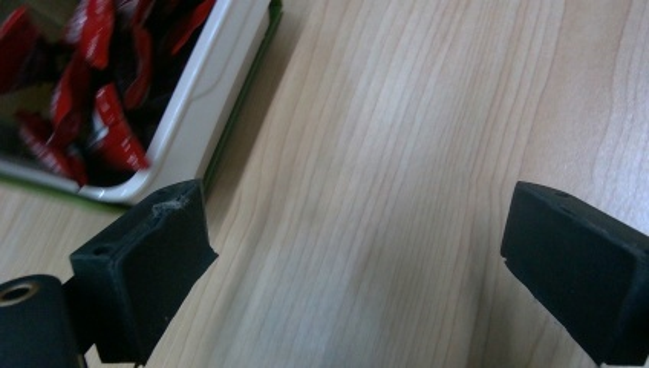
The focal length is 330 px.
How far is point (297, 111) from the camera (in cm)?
17.7
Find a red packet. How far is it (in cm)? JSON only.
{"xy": [115, 146], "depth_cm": 11.5}
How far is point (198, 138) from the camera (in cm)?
13.5
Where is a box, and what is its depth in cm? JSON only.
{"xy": [234, 32], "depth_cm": 13.9}
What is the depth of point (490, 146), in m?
0.13
